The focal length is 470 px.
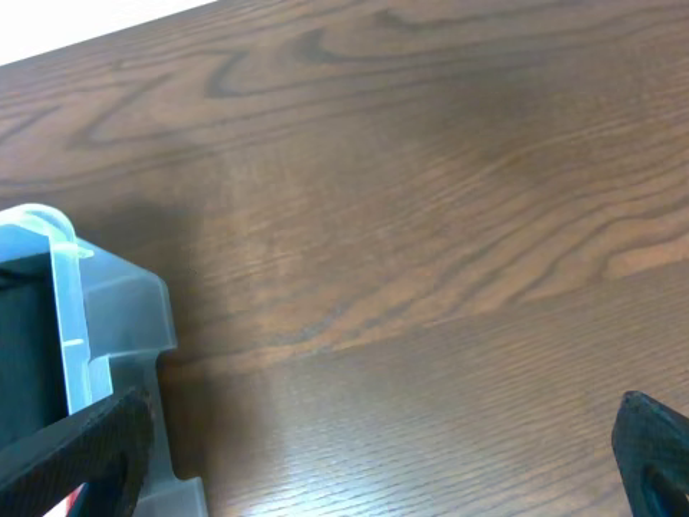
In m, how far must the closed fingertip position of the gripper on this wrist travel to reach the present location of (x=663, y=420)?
0.052

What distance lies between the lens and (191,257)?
41.2 cm

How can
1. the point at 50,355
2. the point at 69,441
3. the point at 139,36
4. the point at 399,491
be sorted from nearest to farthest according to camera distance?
the point at 69,441
the point at 50,355
the point at 399,491
the point at 139,36

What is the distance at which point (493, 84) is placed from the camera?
392 millimetres

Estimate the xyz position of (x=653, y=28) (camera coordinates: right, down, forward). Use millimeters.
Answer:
(267, -199, 376)

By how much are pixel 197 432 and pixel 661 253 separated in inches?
15.43

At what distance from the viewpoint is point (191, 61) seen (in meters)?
0.450

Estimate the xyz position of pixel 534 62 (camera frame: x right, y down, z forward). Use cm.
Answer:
(16.5, -17.0, 38.9)

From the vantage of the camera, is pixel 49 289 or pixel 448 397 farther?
pixel 448 397

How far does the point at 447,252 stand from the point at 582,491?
201mm

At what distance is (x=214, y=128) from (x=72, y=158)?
13.8cm

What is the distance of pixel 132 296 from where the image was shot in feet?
1.171

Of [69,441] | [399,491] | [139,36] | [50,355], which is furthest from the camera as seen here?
[139,36]

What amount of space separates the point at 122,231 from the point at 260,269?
0.435 ft

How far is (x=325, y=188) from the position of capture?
40.1cm

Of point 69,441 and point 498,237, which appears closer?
point 69,441

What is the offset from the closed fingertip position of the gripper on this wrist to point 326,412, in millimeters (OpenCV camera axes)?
(-21, 86, 271)

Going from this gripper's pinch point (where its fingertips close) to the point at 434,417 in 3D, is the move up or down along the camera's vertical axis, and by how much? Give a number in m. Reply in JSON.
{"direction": "down", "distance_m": 0.086}

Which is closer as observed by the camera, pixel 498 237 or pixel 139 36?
pixel 498 237

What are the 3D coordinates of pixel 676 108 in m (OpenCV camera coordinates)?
(0.275, -0.124, 0.360)

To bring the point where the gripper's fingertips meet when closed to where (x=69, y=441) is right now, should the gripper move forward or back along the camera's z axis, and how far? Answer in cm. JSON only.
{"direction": "back", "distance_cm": 1.9}

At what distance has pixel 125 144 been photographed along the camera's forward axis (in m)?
0.445

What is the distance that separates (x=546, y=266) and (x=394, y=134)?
0.168 meters

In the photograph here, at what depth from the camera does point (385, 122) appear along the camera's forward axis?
1.323 ft

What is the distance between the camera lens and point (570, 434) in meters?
0.329

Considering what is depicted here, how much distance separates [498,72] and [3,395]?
0.420 m

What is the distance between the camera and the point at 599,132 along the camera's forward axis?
0.368 meters
